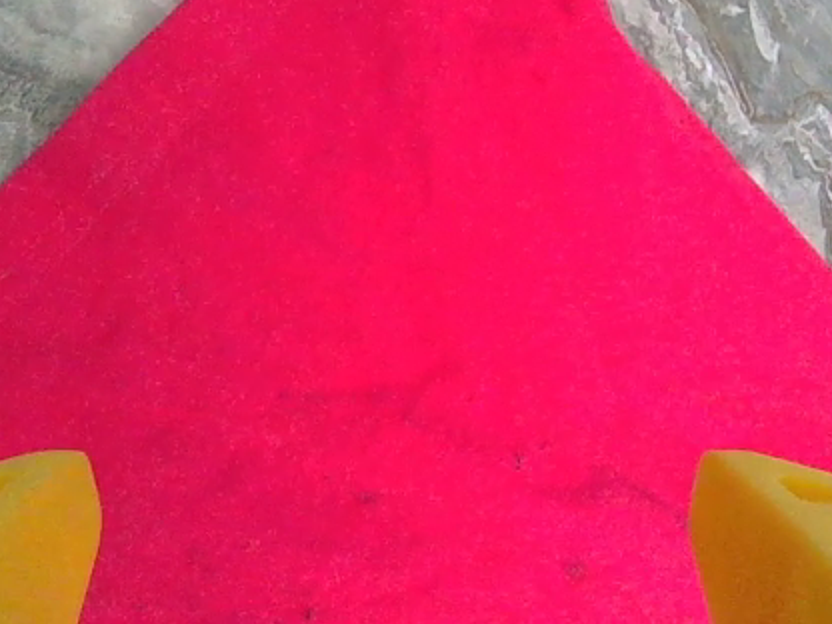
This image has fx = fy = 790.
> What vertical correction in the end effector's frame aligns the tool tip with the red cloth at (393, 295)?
Down: 4.9 cm
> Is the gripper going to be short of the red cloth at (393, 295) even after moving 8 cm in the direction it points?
Yes
